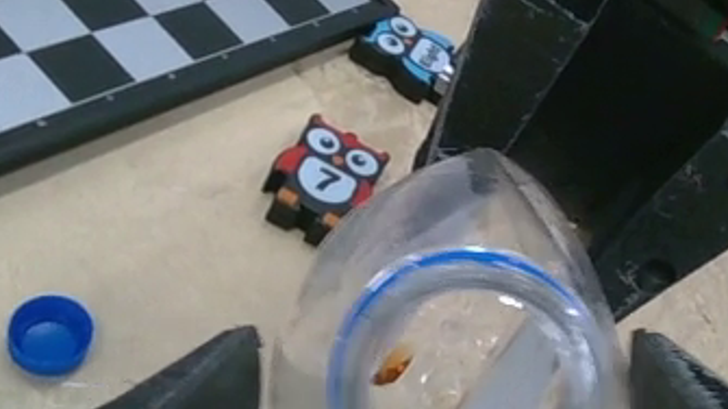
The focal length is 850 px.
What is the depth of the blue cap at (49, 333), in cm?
33.6
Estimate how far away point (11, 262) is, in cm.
34.8
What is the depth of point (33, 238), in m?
0.36
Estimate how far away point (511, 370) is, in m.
0.10
